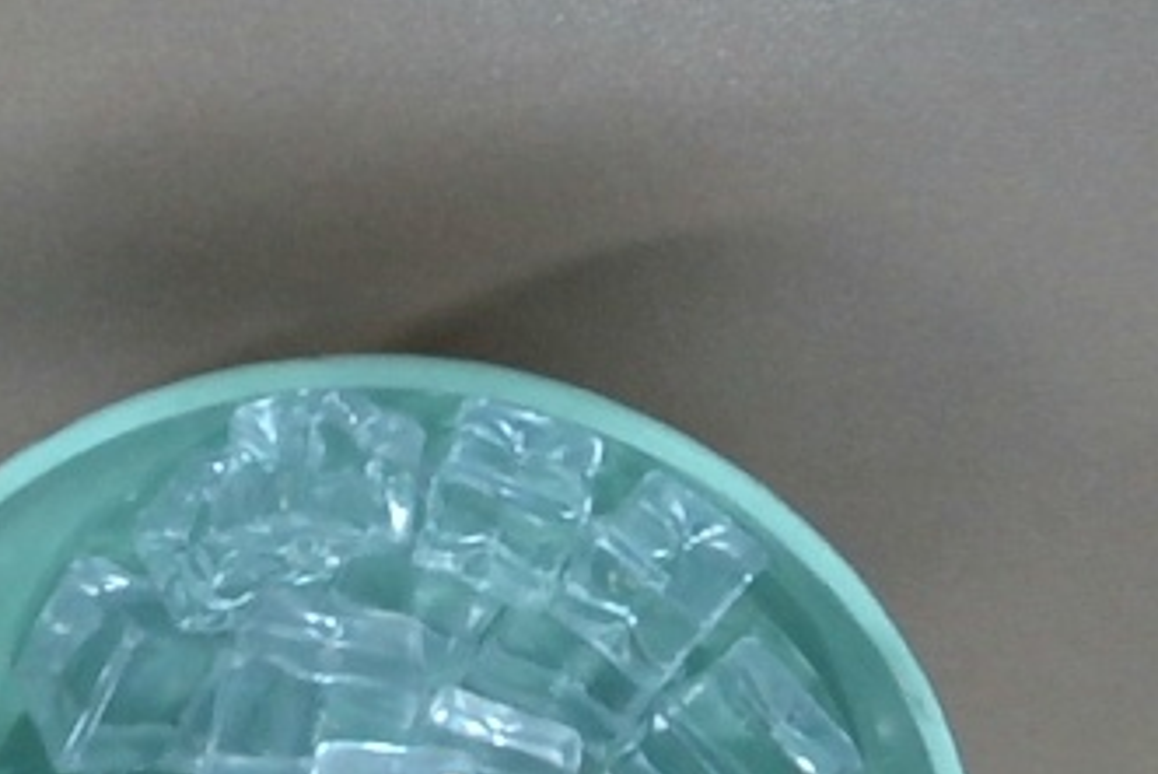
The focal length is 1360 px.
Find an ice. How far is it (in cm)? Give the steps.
Pixel: (110, 674)
Edges: (21, 647), (193, 696)
Apparent size = sqrt((193 - 21)^2 + (696 - 647)^2) = 179 px
True size: about 2.4 cm
Depth = focal length * true size / apparent size = 1360 * 2.4 / 179 = 18.2 cm
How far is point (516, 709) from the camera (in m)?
0.176
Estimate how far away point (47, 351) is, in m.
0.195
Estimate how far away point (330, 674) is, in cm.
17.5
